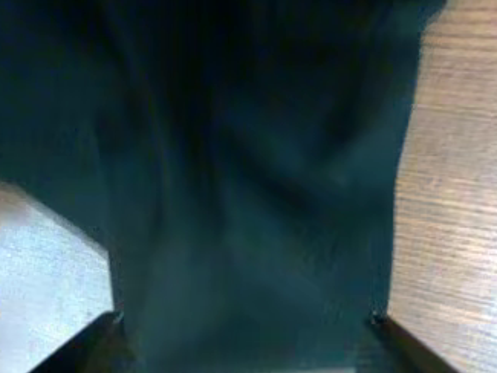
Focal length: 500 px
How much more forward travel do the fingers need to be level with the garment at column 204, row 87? 59 millimeters from the fingertips.
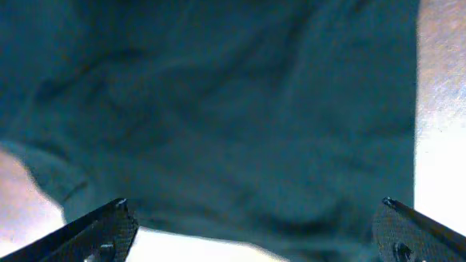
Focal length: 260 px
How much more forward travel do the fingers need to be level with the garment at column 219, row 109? 187 millimeters from the fingertips.
